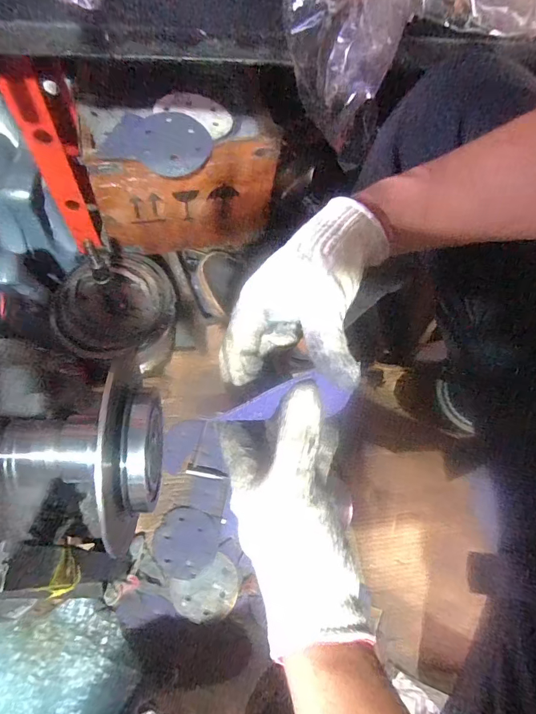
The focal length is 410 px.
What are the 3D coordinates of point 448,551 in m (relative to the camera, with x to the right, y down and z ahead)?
(0.331, 0.362, 0.794)

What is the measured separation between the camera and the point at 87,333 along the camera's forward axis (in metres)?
0.67

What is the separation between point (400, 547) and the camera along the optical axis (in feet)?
2.58

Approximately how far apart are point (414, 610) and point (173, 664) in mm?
435

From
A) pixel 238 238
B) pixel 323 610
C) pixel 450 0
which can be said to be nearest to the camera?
pixel 323 610

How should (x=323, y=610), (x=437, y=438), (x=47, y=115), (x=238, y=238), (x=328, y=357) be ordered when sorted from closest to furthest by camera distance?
(x=323, y=610) → (x=328, y=357) → (x=47, y=115) → (x=238, y=238) → (x=437, y=438)

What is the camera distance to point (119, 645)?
0.67m

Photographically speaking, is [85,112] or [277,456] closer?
[277,456]

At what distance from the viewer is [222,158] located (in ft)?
2.04

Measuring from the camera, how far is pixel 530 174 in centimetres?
30.2

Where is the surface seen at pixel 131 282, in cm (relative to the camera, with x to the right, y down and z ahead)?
(-24.7, -13.2, 71.9)

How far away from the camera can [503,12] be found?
0.35m

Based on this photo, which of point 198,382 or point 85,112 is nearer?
point 85,112

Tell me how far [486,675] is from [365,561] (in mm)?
488

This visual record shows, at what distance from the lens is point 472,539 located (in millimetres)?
804

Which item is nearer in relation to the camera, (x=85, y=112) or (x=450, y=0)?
(x=450, y=0)

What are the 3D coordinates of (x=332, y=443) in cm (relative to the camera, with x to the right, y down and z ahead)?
(5.3, 7.4, 36.0)

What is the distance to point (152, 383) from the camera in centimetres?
81.9

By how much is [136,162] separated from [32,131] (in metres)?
0.14

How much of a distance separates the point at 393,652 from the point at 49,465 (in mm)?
753

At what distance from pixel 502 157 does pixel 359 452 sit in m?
0.64

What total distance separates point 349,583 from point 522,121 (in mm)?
331

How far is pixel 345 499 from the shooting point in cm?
79.5
